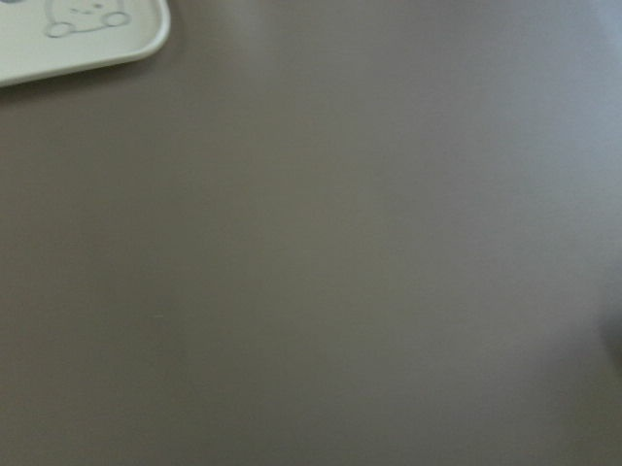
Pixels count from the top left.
Of the pair the spot at pixel (32, 435) and the spot at pixel (244, 66), the one farther out is the spot at pixel (244, 66).
As the crow flies, the spot at pixel (222, 393) to the spot at pixel (32, 435) is 0.115 m.
The camera is separated from the spot at pixel (85, 127) by 0.319 m.
